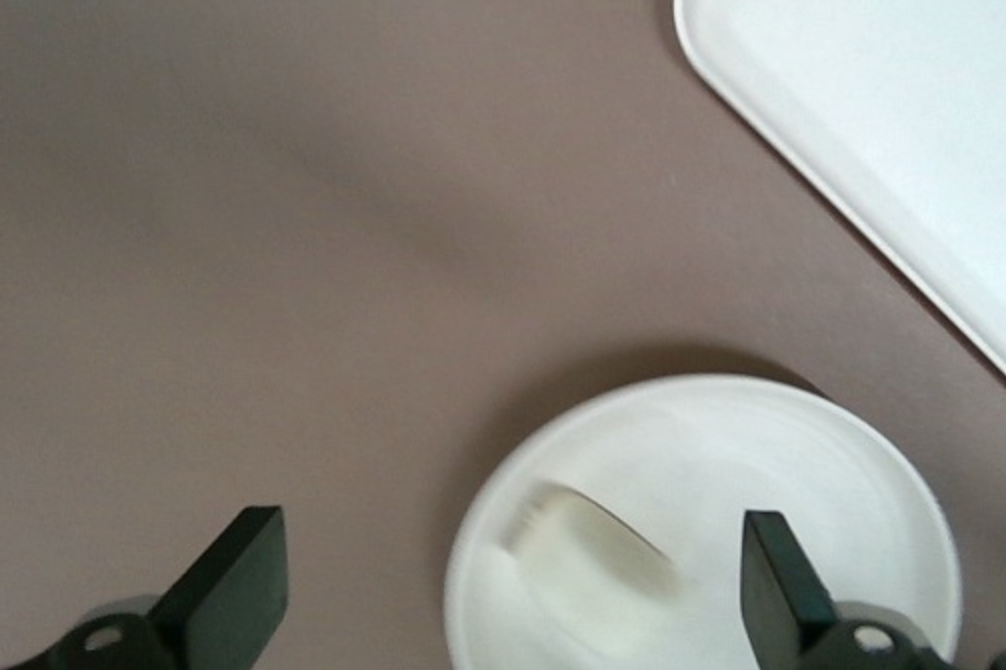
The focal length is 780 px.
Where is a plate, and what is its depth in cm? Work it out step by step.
Location: (679, 455)
Endpoints: (447, 622), (923, 483)
Apparent size = sqrt((923 - 447)**2 + (622 - 483)**2) = 496 px
True size ~ 19.2 cm
Distance from the camera = focal length * true size / apparent size = 780 * 19.2 / 496 = 30.2 cm
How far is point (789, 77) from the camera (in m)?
0.280
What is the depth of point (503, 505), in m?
0.307
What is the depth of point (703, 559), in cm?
32.1
